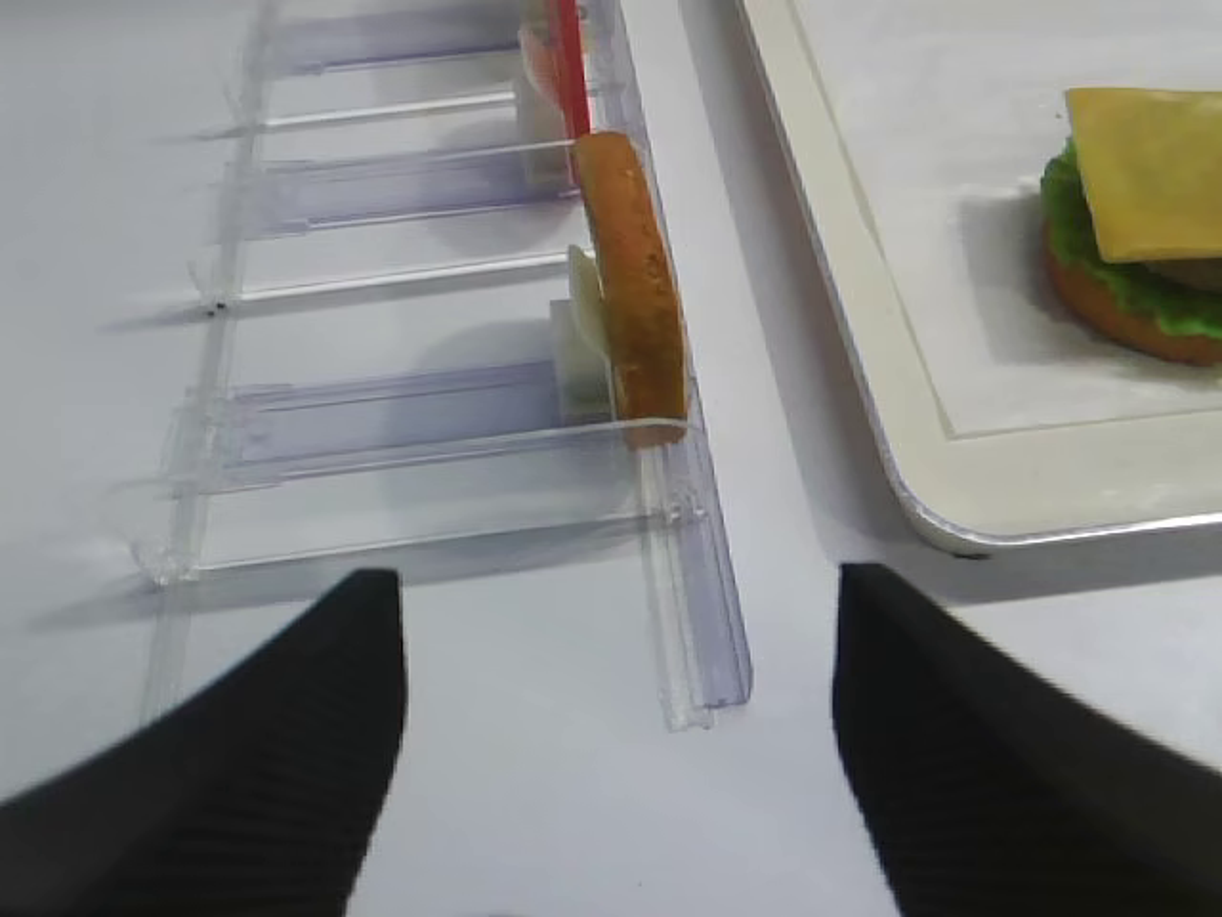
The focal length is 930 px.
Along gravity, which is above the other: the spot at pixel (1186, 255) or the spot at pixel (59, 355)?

spot at pixel (1186, 255)

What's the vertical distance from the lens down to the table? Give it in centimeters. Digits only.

27.8

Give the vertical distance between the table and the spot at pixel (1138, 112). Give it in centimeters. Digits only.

4.8

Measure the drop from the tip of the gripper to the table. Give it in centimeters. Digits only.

16.2

